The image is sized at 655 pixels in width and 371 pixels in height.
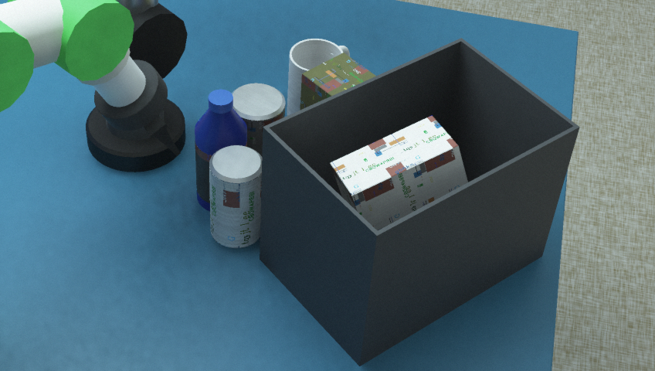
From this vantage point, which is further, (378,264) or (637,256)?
(637,256)

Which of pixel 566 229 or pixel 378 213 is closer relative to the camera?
pixel 378 213

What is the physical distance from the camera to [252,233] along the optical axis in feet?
4.529

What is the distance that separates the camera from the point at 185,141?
1531 millimetres

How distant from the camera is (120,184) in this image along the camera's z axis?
146.3 centimetres

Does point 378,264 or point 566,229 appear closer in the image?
point 378,264

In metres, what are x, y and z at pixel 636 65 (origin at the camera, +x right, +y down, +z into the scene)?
(0.821, -0.320, 2.946)

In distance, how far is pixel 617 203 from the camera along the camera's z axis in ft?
8.408

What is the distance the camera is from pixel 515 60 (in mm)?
1706

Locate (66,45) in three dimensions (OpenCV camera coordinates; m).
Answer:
(-0.264, -0.141, 1.122)

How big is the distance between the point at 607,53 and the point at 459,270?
6.058 ft

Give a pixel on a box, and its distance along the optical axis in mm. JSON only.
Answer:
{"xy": [400, 172], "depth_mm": 1209}

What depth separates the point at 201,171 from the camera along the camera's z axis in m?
1.395

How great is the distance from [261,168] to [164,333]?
225 millimetres

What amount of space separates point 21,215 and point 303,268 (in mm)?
388

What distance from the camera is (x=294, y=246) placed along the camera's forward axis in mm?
1286

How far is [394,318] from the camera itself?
125.7 cm

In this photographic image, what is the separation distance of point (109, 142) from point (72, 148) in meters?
0.070
